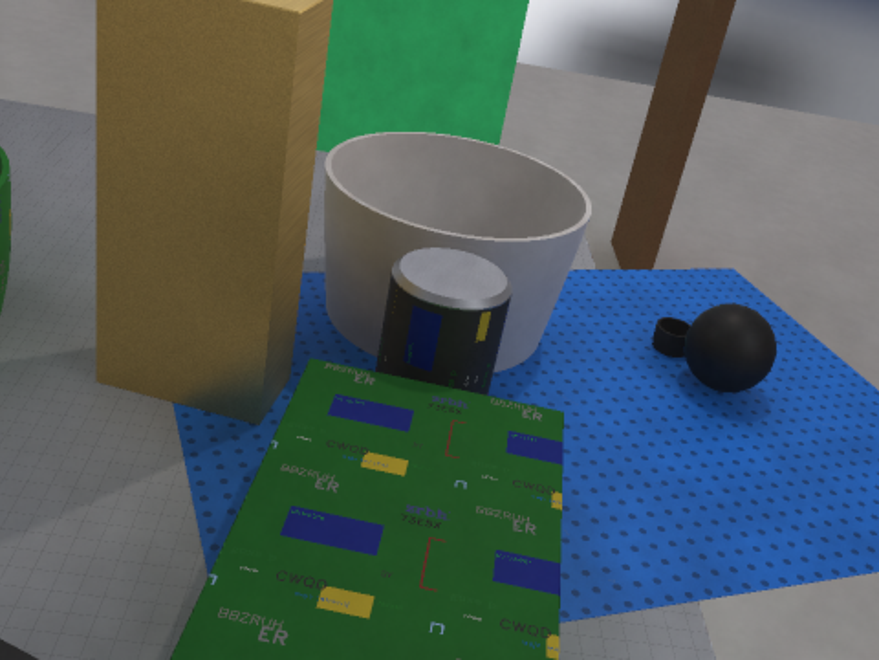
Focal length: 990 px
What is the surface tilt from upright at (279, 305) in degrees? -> around 0 deg
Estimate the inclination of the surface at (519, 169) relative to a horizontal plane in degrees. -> around 85 deg
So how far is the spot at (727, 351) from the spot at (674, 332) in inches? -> around 4 in
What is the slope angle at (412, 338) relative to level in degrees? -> around 90 deg
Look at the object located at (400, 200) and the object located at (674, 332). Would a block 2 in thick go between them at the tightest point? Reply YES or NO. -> YES
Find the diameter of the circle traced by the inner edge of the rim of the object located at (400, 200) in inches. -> around 7 in
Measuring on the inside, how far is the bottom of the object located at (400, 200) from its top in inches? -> around 4 in
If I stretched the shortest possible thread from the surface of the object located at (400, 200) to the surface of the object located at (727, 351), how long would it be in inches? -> around 4 in
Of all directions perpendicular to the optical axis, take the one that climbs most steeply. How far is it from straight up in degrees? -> around 30 deg
